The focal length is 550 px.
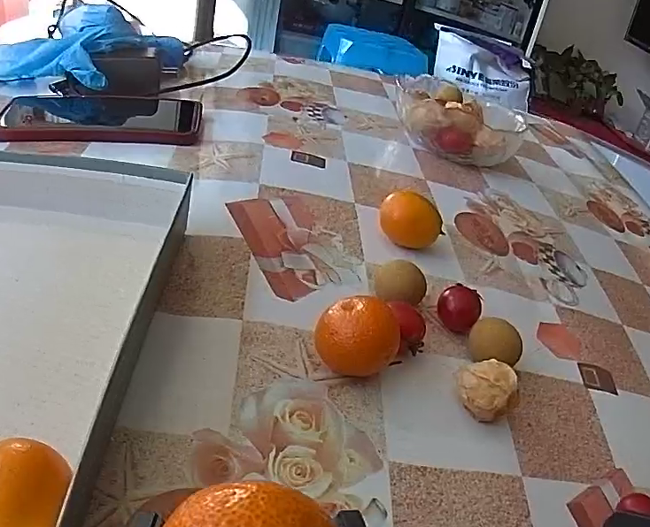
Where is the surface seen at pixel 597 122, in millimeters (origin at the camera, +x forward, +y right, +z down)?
(2100, 1172, -662)

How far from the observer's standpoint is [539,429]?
236 mm

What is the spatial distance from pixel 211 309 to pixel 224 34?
1468 millimetres

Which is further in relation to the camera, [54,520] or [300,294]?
[300,294]

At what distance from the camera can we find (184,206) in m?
0.264

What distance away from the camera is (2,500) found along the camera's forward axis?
4.65 inches

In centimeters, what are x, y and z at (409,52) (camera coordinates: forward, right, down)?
(148.1, 25.3, -61.6)

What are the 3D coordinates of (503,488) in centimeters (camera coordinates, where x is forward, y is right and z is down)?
(20.3, 7.6, 8.8)

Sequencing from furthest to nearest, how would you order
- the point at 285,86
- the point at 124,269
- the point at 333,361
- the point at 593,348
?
the point at 285,86 → the point at 593,348 → the point at 124,269 → the point at 333,361

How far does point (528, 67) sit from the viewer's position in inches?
65.17

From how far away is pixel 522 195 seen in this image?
0.460 metres

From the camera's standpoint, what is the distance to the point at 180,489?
16.9cm

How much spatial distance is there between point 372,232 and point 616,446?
18.7cm

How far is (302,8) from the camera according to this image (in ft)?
5.885

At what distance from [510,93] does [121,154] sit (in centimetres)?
162.2

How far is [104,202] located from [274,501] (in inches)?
9.16

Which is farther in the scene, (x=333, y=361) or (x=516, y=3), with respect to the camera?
(x=516, y=3)

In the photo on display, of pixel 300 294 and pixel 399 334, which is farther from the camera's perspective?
pixel 300 294

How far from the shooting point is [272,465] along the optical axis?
185mm

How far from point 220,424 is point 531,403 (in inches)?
6.01

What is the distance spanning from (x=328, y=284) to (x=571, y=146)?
0.502 m

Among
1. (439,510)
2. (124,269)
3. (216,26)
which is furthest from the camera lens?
(216,26)

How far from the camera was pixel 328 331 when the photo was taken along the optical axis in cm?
22.0
